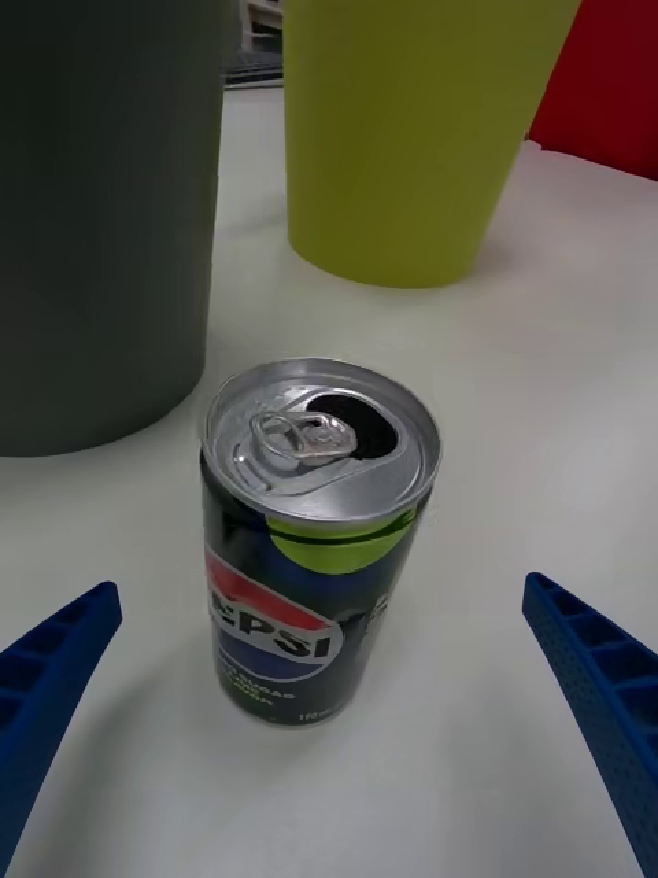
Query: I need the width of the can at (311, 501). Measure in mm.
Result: 47
